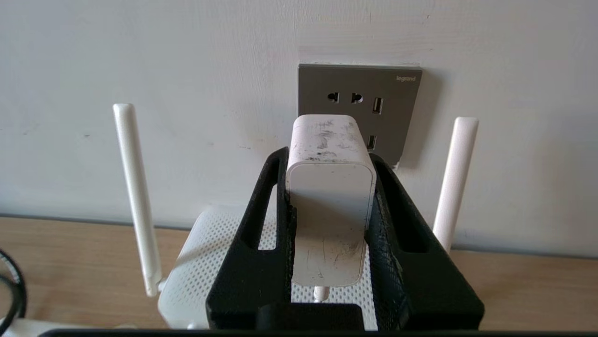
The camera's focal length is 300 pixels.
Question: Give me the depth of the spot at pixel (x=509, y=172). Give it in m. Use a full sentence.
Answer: The spot at pixel (x=509, y=172) appears at a camera distance of 0.264 m.

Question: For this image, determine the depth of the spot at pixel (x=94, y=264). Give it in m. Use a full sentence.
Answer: From the viewpoint of this photo, the spot at pixel (x=94, y=264) is 0.317 m away.

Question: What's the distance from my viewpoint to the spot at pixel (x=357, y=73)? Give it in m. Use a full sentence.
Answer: The spot at pixel (x=357, y=73) has a depth from the camera of 0.222 m.

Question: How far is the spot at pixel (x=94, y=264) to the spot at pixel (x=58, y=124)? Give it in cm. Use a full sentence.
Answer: The straight-line distance between the spot at pixel (x=94, y=264) and the spot at pixel (x=58, y=124) is 14.6 cm.

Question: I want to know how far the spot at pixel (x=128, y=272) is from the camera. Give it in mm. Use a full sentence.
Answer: The spot at pixel (x=128, y=272) is at a depth of 305 mm.

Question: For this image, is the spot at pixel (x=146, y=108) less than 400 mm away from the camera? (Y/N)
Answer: Y

